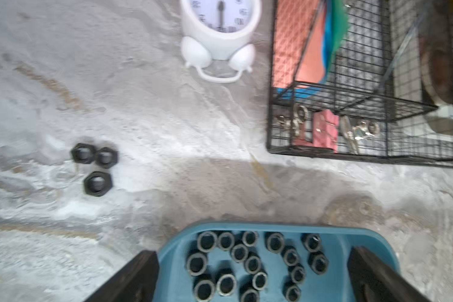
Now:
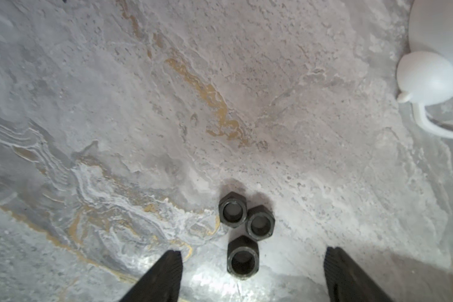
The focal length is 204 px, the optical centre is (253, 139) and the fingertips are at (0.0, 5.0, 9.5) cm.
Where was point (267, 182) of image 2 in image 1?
[109, 132]
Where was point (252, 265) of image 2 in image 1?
[105, 186]
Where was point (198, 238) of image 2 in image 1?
[63, 182]
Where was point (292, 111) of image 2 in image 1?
[118, 85]
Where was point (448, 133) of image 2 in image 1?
[221, 80]
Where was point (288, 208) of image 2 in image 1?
[129, 146]
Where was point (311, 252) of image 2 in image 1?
[153, 171]
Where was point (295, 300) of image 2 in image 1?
[149, 206]
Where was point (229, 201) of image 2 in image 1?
[79, 149]
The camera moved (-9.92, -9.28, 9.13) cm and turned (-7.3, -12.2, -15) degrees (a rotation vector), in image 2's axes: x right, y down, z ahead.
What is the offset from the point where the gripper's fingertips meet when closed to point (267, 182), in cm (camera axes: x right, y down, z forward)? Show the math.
In image 1: (109, 132)
Lens distortion: small
With the camera's turn undone = (109, 132) rotated by (7.3, 12.2, 15) degrees = (173, 80)
Shift in y = 80 - 182 = -102 px
Pixels from centre = 80 - 139 = -59 px
Depth = (focal length · move down - pixels from centre · move ahead) / shift = (204 · (-9.28) - (-59) · 9.13) / (-102) = (-1893.12 - (-538.67)) / (-102) = -1354.45 / (-102) = 13.3 cm
Right of the camera ≈ 0.9 cm
Down from the camera ≈ 2.6 cm
From the fingertips = (right, down, depth) - fingertips = (0.9, 2.6, 13.3) - (0.0, 5.0, 9.5) = (0.9, -2.4, 3.8) cm
Is that point where the fingertips would close? no
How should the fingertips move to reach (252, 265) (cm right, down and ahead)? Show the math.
In image 1: (105, 186)
Lens distortion: small
With the camera's turn undone = (105, 186) rotated by (7.3, 12.2, 15) degrees = (161, 126)
Shift in y = 126 - 265 = -139 px
Pixels from centre = 126 - 139 = -13 px
Depth = (focal length · move down - pixels from centre · move ahead) / shift = (204 · (-9.28) - (-13) · 9.13) / (-139) = (-1893.12 - (-118.69)) / (-139) = -1774.43 / (-139) = 12.8 cm
Right of the camera ≈ -0.1 cm
Down from the camera ≈ 7.4 cm
From the fingertips = (right, down, depth) - fingertips = (-0.1, 7.4, 12.8) - (0.0, 5.0, 9.5) = (-0.1, 2.4, 3.3) cm
Is that point where the fingertips would close? no
